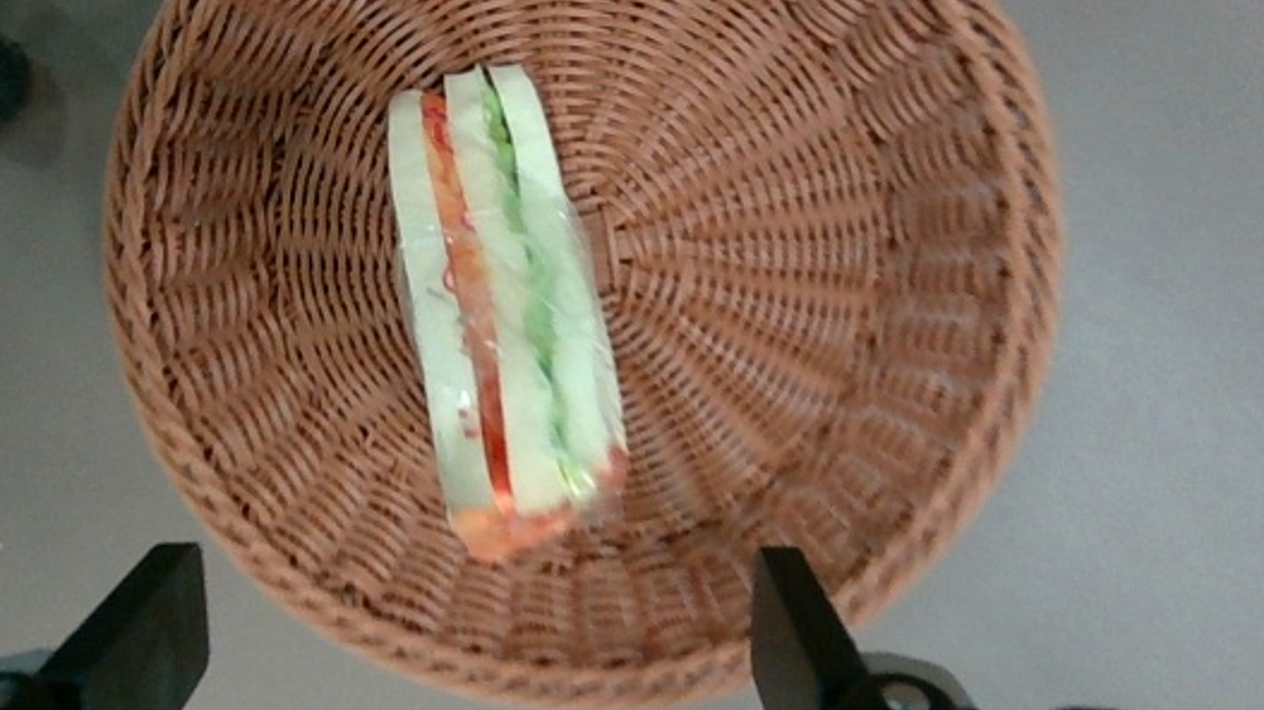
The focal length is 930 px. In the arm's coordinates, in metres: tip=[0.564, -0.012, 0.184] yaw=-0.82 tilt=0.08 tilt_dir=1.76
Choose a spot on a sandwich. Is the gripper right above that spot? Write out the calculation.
Sandwich: at (502, 313)
Spot straight below the gripper: (520, 451)
Gap right in the image: about -0.007 m
Gap up in the image: about 0.029 m
Image right, in the arm's axes = (cos(yaw), sin(yaw)) = (cos(-0.82), sin(-0.82)) = (0.682, -0.731)
Image up, in the arm's axes = (-sin(yaw), cos(yaw)) = (0.731, 0.682)
Move = gap right * image right + gap up * image up = -0.007 * (0.682, -0.731) + 0.029 * (0.731, 0.682) = (0.016, 0.025) m
Target = tip + move = (0.564, -0.012) + (0.016, 0.025) = (0.580, 0.013) m
Distance to move = sqrt(0.016^2 + 0.025^2) = 0.030 m
Lined up (within 0.02 m)? 0.030 >= 0.02, so no
